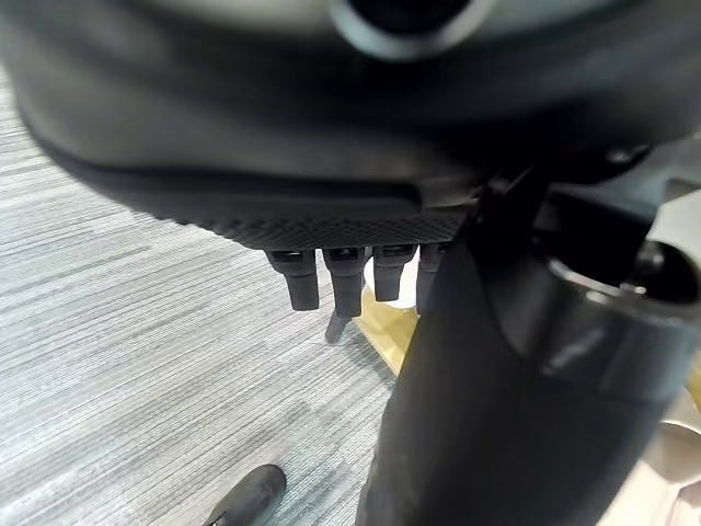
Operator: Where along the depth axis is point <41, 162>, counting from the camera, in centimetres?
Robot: 62.4 centimetres
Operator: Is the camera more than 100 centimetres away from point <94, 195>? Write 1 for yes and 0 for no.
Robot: 0
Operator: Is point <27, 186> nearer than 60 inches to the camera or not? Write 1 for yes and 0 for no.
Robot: 1
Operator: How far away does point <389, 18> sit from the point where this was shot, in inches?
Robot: 1.5 inches
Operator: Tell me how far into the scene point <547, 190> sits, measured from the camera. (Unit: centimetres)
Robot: 5.4 centimetres
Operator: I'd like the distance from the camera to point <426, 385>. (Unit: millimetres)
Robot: 67 millimetres
